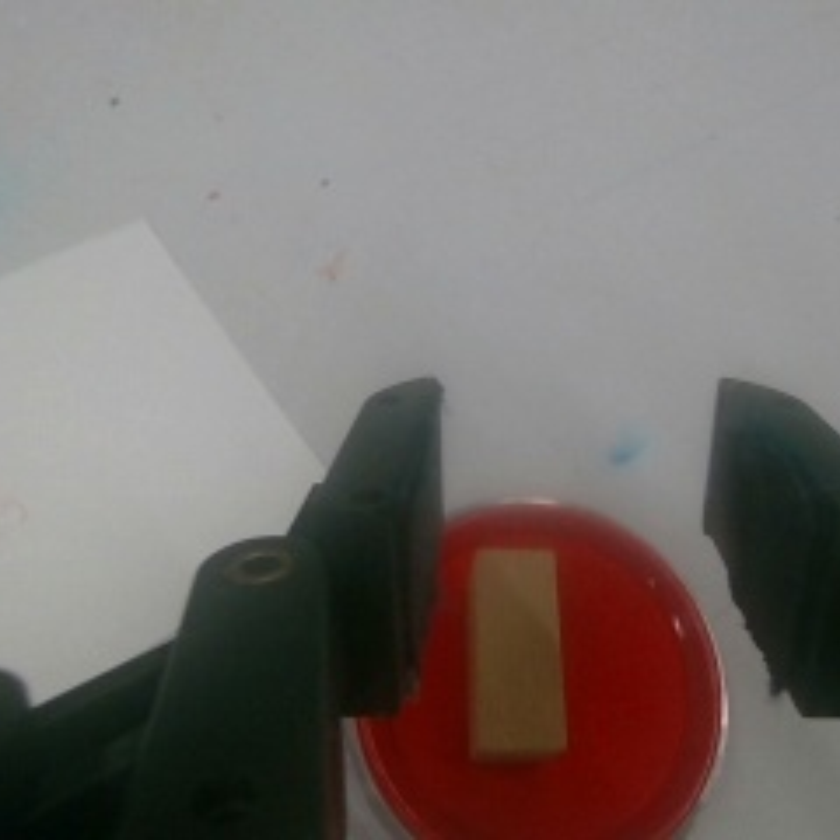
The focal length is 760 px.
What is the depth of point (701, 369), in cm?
21.8
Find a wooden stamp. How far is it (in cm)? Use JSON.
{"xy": [516, 652], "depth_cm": 13.1}
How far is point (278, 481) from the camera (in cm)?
17.9
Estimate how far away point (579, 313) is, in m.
0.220
